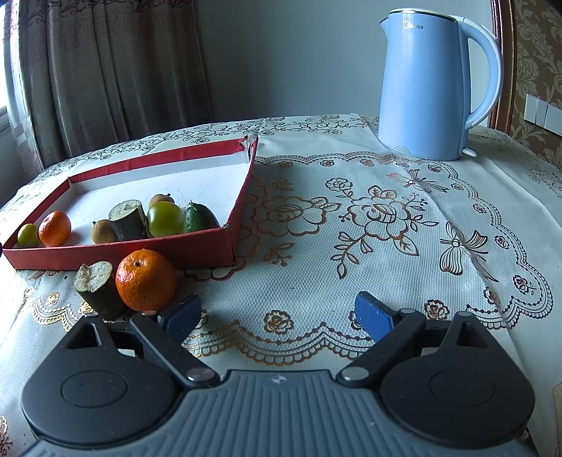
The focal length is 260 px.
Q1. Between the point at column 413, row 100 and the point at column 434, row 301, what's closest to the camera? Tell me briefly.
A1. Closer: the point at column 434, row 301

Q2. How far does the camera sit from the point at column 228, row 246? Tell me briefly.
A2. 18.1 cm from the camera.

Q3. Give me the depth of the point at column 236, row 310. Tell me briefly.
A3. 16.1 cm or so.

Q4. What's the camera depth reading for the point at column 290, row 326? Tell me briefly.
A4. 15.1 cm or so.

